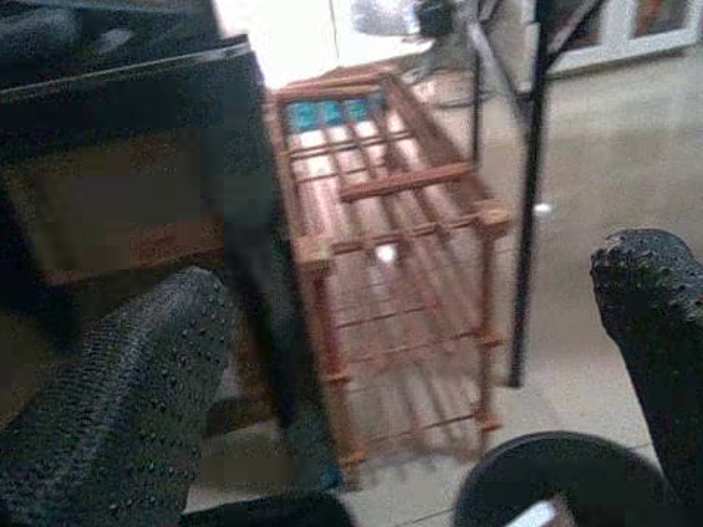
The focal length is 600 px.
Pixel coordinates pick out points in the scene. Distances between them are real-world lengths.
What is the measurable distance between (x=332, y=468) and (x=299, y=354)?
0.228 m

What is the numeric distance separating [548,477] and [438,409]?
12.30 inches

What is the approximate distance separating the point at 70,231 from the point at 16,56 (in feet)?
0.704

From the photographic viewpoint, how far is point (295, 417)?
30.49 inches

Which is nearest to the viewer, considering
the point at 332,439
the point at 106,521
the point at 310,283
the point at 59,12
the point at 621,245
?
the point at 106,521

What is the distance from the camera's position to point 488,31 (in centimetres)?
104.0

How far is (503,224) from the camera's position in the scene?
0.632 metres

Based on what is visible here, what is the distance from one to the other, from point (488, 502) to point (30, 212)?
558mm

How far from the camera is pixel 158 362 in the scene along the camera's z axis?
2.92 inches

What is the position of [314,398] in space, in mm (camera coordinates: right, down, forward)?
(-47, 171, 767)

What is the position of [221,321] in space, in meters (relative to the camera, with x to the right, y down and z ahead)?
(-0.021, 0.009, 0.098)

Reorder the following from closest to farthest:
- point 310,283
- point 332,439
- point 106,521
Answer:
point 106,521 < point 310,283 < point 332,439

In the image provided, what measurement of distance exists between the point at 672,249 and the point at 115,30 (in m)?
0.551

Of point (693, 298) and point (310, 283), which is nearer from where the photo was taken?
point (693, 298)

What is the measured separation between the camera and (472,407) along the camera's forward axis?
954 mm

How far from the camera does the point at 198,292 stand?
0.092 m

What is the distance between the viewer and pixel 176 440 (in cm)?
7.8

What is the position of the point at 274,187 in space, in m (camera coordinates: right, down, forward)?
(-0.074, -0.074, 0.579)

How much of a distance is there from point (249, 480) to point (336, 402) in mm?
249

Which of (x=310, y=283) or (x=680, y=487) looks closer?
(x=680, y=487)

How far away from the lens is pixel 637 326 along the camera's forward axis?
0.083m

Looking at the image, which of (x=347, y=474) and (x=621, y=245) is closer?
(x=621, y=245)

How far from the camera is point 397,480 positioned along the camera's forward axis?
876 mm
